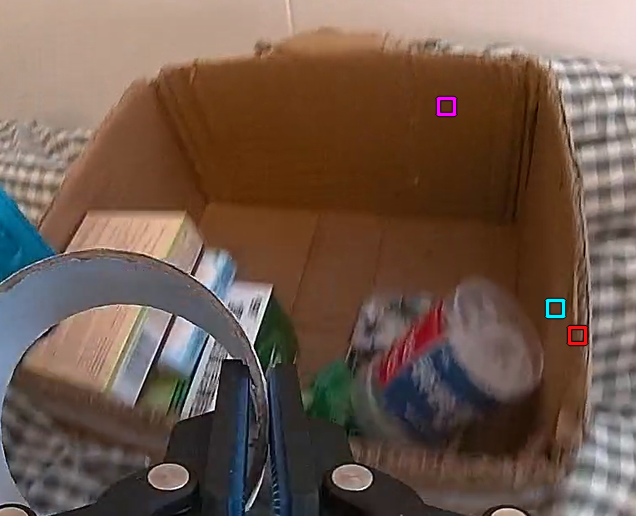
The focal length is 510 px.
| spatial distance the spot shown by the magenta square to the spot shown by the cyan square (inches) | 6 |
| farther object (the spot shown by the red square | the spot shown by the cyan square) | spot shown by the cyan square |
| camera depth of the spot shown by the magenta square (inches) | 12 |
